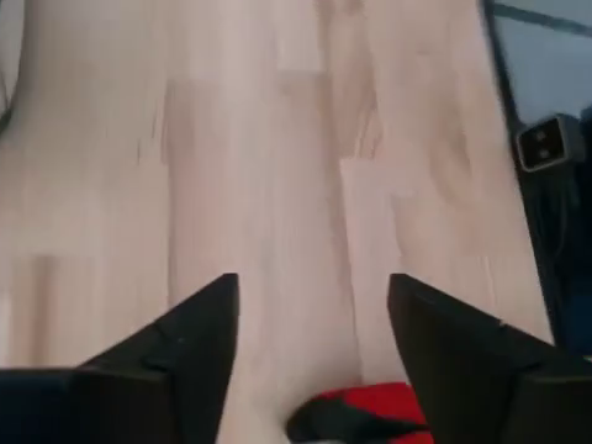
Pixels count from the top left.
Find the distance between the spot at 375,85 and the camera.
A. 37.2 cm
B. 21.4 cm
A
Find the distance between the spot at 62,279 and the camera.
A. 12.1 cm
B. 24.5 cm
B
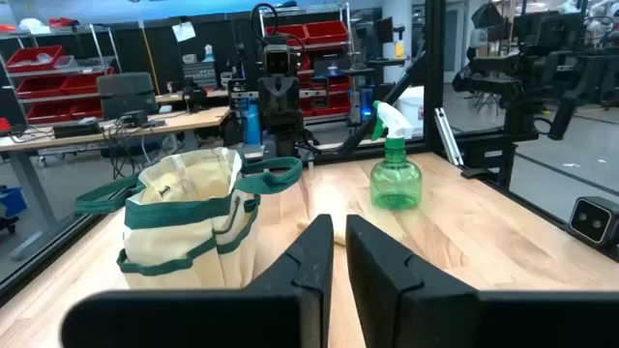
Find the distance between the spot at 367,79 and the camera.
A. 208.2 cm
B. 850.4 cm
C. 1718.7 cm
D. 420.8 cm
D
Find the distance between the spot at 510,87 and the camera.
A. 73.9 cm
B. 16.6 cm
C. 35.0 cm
A
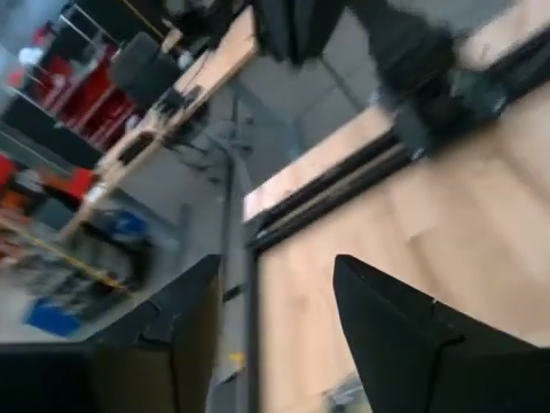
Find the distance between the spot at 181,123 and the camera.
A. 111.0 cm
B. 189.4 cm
B
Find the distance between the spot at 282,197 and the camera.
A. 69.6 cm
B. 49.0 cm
A
